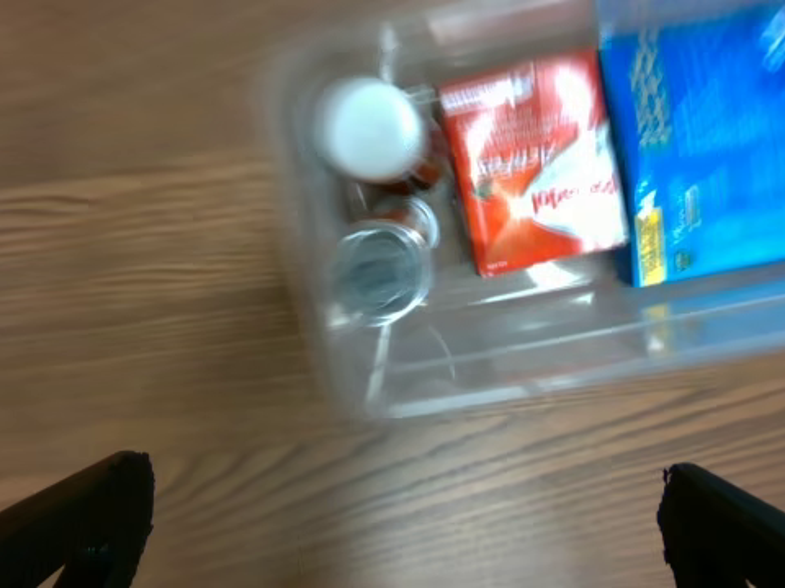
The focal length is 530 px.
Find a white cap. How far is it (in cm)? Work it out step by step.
Position in the image: (372, 133)
Edge pixels: (316, 129), (426, 129)
Size in pixels = 426 - 316 = 110 px
Actual size: about 3.2 cm
Depth = focal length * actual size / size in pixels = 530 * 3.2 / 110 = 15.4 cm
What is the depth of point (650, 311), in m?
0.284
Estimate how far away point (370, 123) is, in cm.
15.4
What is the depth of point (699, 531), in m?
0.083
